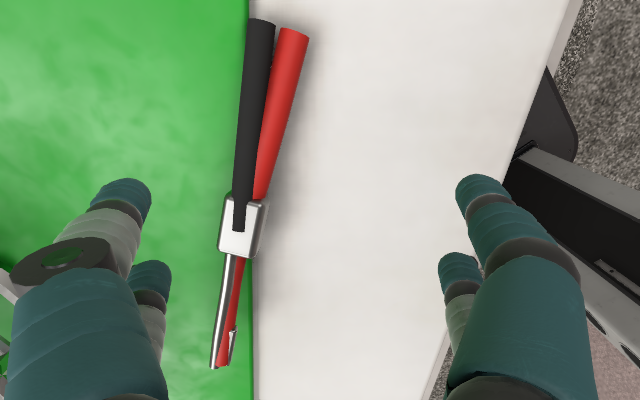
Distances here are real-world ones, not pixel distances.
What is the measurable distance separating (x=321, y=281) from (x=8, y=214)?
29.5 centimetres

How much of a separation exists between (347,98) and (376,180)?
0.08 metres

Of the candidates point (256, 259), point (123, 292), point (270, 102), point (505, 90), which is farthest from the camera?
point (256, 259)

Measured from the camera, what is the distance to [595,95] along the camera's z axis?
1.03 m

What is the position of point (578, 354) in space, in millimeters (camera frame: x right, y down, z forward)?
(40, 24, 47)

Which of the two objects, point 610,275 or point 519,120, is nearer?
point 519,120

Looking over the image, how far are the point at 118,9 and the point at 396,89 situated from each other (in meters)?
0.21

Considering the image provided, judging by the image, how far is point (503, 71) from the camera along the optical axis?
0.25m

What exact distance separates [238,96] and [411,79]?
13.8 cm

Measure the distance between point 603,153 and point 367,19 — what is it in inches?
52.90

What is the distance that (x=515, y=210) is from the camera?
8.9cm

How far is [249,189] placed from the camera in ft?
0.79

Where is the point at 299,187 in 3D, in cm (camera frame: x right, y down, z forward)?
(-1.9, -1.2, 28.4)

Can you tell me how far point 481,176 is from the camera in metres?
0.12

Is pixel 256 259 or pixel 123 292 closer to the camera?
pixel 123 292

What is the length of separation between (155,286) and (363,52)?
0.21m

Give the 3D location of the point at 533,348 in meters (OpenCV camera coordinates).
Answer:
(0.032, 0.022, 0.046)

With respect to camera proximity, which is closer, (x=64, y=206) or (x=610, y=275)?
(x=64, y=206)

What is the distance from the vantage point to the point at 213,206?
0.28 meters

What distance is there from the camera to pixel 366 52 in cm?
23.7

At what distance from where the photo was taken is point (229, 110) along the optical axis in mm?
242

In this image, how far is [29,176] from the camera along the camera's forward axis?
0.26m

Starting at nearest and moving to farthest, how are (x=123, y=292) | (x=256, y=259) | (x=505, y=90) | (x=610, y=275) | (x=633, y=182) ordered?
(x=123, y=292) → (x=505, y=90) → (x=256, y=259) → (x=610, y=275) → (x=633, y=182)
